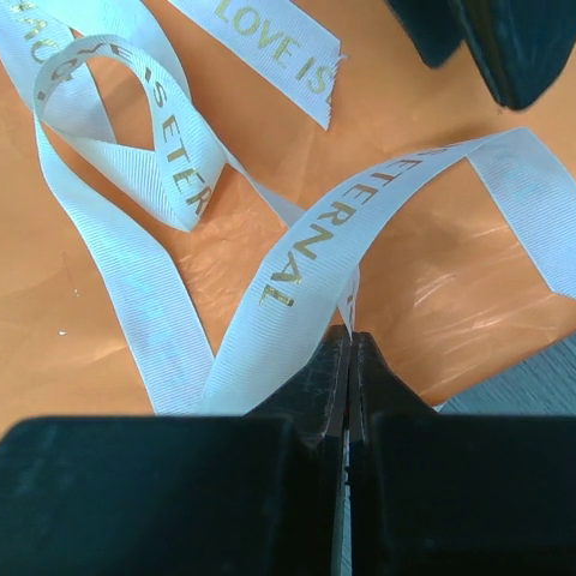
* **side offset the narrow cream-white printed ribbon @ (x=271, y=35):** left by 2.7 cm
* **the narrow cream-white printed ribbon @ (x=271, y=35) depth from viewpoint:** 16.1 cm
